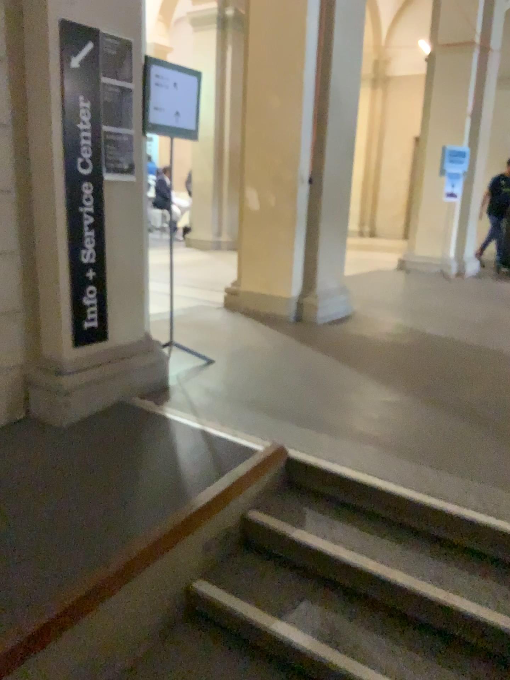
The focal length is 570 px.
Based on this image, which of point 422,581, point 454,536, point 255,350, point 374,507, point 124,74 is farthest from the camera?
point 255,350

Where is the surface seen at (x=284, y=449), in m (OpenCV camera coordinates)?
(0.13, 0.50, 2.57)

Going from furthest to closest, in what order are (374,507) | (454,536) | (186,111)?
(186,111)
(374,507)
(454,536)

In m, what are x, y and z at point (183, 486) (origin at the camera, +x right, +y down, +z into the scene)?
(-0.30, 0.60, 2.34)

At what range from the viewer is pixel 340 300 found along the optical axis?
16.1 ft

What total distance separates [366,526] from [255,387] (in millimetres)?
1247

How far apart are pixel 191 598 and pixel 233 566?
0.69ft

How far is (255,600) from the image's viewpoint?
2.02 metres

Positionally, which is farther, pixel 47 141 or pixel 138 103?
pixel 138 103

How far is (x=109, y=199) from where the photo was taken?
291cm

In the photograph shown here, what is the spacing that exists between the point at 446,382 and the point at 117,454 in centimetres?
214

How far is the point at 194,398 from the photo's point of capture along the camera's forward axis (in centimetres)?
316

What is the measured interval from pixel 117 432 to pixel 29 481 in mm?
489

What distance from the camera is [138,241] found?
3.12m

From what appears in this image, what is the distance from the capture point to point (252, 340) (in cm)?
439

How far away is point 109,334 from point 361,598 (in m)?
1.83

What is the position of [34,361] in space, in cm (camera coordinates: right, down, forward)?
(-111, 12, 288)

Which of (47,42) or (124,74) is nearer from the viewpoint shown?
(47,42)

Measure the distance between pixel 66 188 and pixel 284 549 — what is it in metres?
1.88

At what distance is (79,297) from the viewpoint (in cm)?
289

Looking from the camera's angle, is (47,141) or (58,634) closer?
(58,634)

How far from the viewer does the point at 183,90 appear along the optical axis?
11.1 feet

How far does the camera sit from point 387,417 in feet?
10.00
